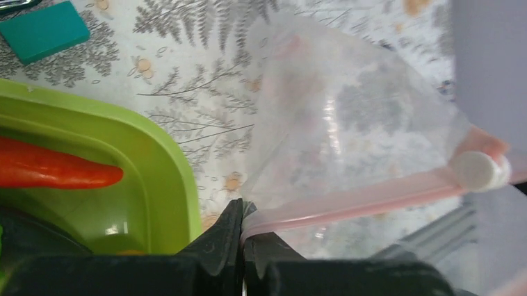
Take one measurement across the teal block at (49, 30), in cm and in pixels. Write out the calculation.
Real size ~ 5.0 cm
Edges: (9, 45), (81, 19)
Size in pixels = sqrt((81 - 9)**2 + (45 - 19)**2) = 77 px
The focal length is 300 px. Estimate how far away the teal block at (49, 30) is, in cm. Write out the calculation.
Distance from the camera = focal length * real size / size in pixels = 300 * 5.0 / 77 = 19.5 cm
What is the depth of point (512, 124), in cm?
49.3
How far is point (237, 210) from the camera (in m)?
0.127
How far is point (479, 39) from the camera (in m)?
0.503
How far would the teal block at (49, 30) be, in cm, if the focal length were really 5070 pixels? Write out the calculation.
Distance from the camera = focal length * real size / size in pixels = 5070 * 5.0 / 77 = 329.2 cm
